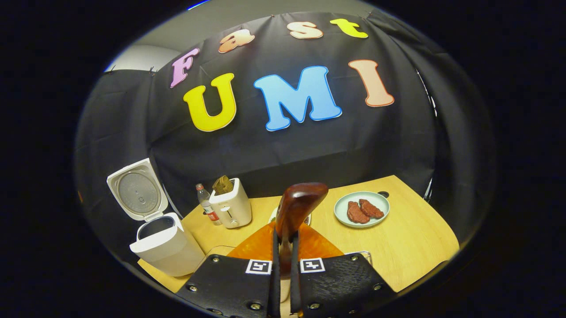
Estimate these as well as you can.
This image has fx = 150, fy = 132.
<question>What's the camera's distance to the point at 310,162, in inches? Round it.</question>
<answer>25 in.</answer>
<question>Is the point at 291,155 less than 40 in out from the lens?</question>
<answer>Yes.</answer>
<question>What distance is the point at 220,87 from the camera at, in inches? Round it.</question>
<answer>23 in.</answer>
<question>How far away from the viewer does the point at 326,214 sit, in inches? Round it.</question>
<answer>19 in.</answer>
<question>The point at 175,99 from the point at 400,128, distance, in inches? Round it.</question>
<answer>51 in.</answer>
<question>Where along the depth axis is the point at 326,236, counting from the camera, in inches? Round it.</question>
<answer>14 in.</answer>
